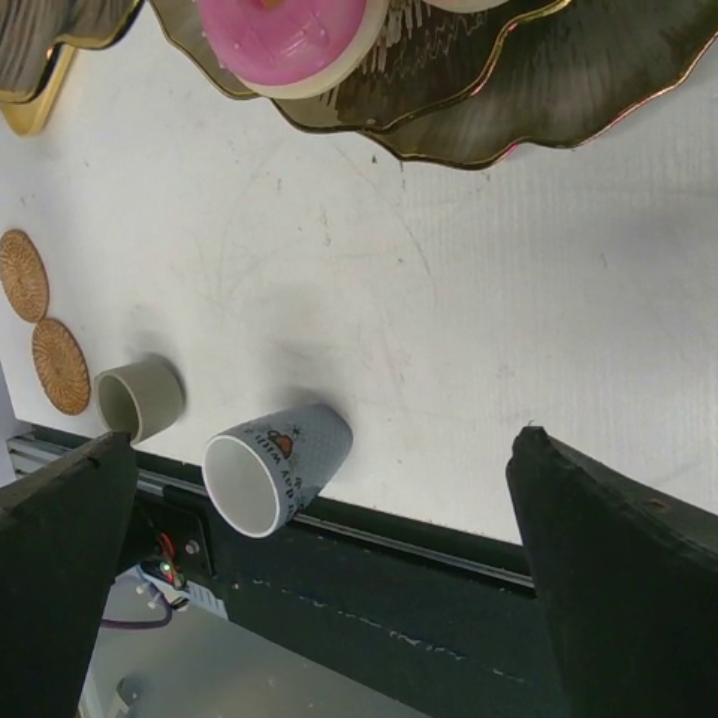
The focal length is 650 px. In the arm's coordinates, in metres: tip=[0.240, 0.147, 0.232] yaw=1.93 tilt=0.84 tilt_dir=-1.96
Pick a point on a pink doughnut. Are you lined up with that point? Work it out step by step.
Pink doughnut: at (287, 44)
Where the gripper would land if it went straight down: (615, 280)
Gap right in the picture ≈ -0.067 m
Gap up in the picture ≈ 0.094 m
Picture right, in the arm's axes = (cos(yaw), sin(yaw)) = (cos(1.93), sin(1.93)) = (-0.352, 0.936)
Picture up, in the arm's axes = (-sin(yaw), cos(yaw)) = (-0.936, -0.352)
Move = gap right * picture right + gap up * picture up = -0.067 * (-0.352, 0.936) + 0.094 * (-0.936, -0.352) = (-0.064, -0.096) m
Target = tip + move = (0.240, 0.147) + (-0.064, -0.096) = (0.176, 0.051) m
Length of the move = sqrt((-0.064)^2 + (-0.096)^2) = 0.115 m
Lined up (within 0.02 m)? 0.115 >= 0.02, so no
